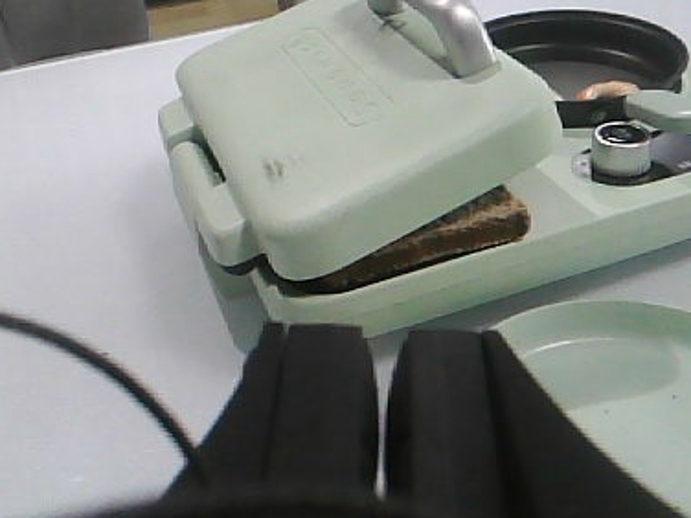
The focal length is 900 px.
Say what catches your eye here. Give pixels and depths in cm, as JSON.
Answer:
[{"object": "green breakfast maker", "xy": [504, 173], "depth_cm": 43.6}, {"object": "bread", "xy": [429, 241], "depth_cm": 44.4}, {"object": "green plate", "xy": [669, 438], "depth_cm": 41.6}]

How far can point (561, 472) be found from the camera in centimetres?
8.2

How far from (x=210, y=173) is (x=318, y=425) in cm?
42.9

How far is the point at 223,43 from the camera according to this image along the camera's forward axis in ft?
1.962

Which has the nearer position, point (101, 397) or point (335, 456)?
point (335, 456)

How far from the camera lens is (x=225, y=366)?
0.496 meters

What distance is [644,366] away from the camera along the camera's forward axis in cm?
45.4

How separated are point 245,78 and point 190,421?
0.207 metres

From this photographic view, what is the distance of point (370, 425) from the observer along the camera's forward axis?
0.100 meters

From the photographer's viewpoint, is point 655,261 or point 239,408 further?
point 655,261

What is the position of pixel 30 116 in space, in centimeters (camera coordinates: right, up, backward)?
(-27.0, 12.3, -78.4)

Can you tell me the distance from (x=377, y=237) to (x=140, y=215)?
25.6 centimetres

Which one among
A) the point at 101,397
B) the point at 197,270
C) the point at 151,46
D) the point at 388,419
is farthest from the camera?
the point at 151,46

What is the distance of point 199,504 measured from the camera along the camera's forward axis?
0.262 feet

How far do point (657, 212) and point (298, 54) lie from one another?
23.1 cm

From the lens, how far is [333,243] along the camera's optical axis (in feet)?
1.391

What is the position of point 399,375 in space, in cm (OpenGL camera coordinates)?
(0.7, -1.4, -11.1)

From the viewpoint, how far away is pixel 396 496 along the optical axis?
88mm
